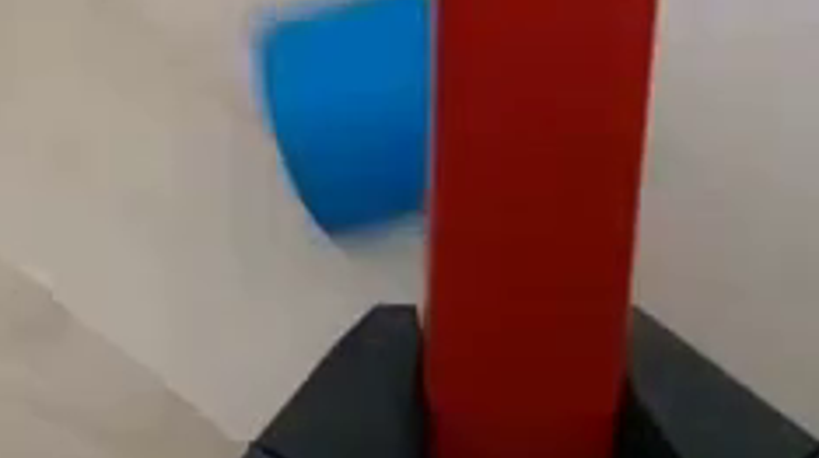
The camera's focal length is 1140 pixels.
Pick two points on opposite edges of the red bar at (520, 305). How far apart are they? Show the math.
True size ≈ 1.4 cm
Endpoints: (429, 304), (628, 308)
Apparent size = sqrt((628 - 429)^2 + (308 - 304)^2) = 199 px
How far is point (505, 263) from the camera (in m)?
0.077
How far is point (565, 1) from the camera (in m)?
0.072
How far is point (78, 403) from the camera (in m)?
0.204
